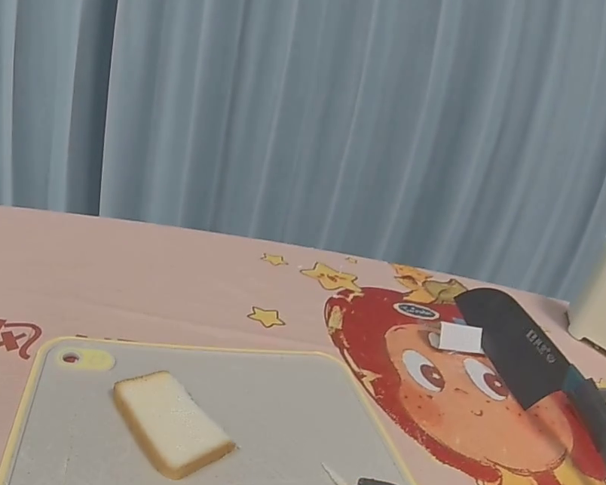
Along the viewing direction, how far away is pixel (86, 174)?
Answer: 95.2 cm.
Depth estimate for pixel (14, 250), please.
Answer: 38.1 cm.
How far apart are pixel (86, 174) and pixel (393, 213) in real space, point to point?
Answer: 87.1 cm.
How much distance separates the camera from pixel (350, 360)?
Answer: 37.2 cm.
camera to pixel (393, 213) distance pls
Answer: 119.5 cm.
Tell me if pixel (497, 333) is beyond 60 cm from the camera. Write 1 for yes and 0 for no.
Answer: 0
